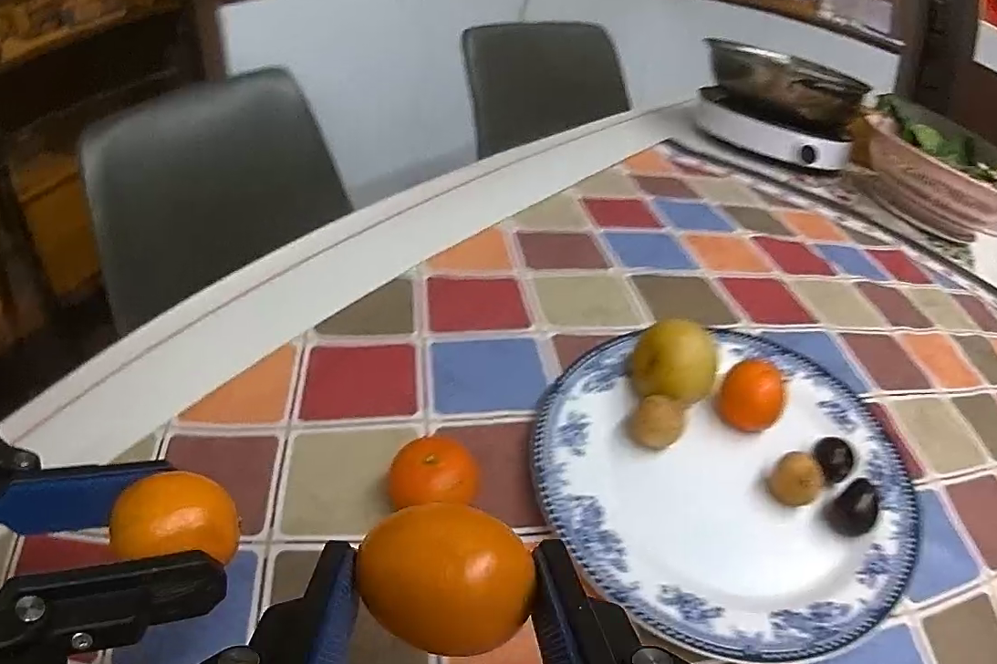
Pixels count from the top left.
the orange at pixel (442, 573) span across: 3.4 centimeters
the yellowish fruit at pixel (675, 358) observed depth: 27.2 centimeters
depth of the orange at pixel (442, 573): 9.7 centimeters
